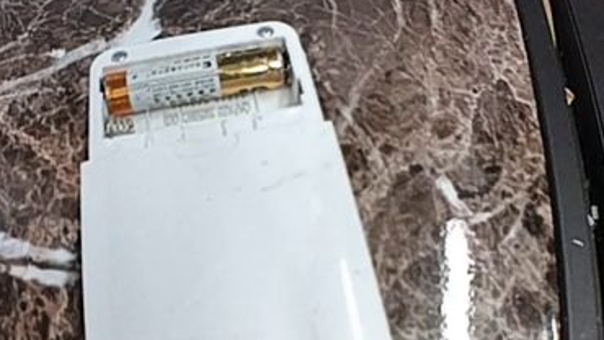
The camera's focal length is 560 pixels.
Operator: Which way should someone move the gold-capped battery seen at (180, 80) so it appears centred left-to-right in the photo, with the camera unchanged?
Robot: right
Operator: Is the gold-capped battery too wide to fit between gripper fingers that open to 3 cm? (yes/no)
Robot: No
